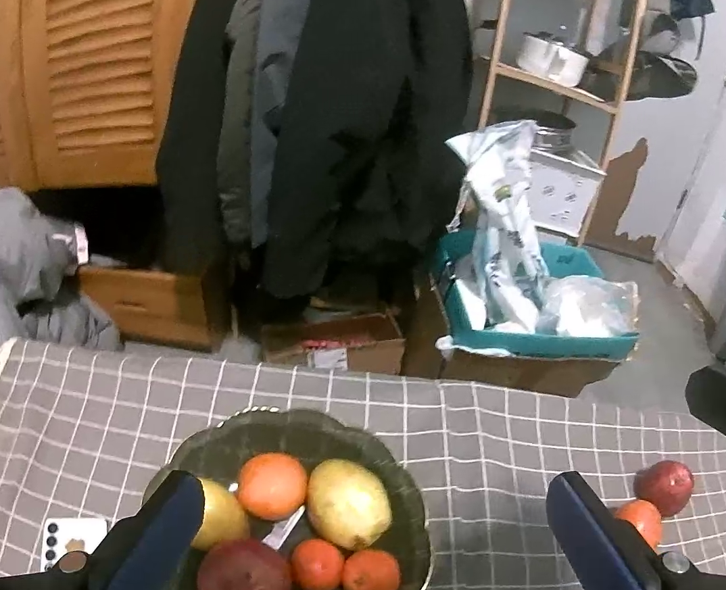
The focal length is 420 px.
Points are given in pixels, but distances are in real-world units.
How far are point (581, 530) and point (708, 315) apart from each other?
2.004 metres

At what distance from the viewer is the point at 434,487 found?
1.144 feet

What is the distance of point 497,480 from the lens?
35.9 centimetres

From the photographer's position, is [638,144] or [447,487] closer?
[447,487]

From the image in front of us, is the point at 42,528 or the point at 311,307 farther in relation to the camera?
the point at 311,307

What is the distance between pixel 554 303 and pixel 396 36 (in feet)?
1.602

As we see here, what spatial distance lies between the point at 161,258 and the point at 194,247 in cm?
26.3

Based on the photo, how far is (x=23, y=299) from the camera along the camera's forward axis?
0.582 metres

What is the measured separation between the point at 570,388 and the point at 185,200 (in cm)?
73.3

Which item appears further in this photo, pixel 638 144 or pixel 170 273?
pixel 638 144

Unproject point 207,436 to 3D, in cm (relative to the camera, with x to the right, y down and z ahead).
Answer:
(-14.2, 12.4, 34.0)

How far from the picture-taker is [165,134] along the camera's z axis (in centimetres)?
55.8

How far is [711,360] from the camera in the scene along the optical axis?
1.202 metres

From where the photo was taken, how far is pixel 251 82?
49.5 centimetres

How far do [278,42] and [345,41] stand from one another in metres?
0.088

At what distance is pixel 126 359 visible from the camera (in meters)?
0.415

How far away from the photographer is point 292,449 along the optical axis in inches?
14.48

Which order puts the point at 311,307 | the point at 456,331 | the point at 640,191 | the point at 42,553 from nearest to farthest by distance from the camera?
1. the point at 42,553
2. the point at 456,331
3. the point at 311,307
4. the point at 640,191

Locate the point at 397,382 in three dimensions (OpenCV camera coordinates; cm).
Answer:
(3.8, 9.5, 44.6)

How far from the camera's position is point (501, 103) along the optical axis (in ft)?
3.144

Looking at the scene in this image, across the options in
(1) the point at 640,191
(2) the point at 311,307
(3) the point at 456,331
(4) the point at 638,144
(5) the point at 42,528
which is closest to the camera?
(5) the point at 42,528

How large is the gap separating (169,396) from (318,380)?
0.166 meters

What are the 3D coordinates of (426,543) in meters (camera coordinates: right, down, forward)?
(0.049, 0.187, 0.271)
